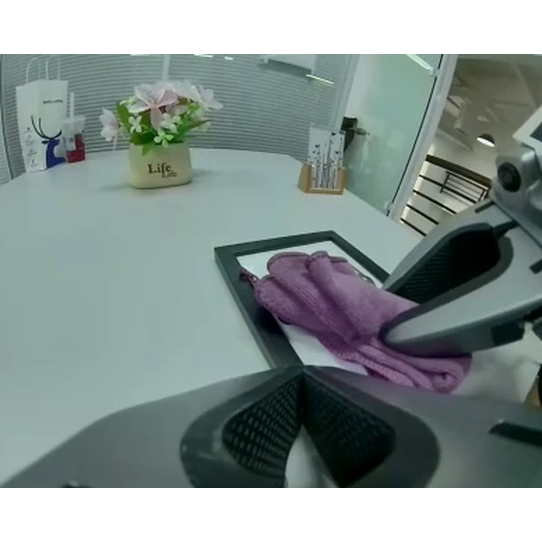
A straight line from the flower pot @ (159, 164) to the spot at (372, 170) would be 2316 mm long.
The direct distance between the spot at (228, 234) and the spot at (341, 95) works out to 1514 mm.
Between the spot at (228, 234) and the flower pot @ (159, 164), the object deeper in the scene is the flower pot @ (159, 164).
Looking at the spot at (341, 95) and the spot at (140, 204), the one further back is the spot at (341, 95).
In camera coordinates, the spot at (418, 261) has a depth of 122 mm.
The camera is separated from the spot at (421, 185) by 1795 mm.
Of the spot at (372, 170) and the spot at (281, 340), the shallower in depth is the spot at (281, 340).
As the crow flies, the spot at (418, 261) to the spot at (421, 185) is 2412 mm.
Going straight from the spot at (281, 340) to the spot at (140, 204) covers 302 mm.
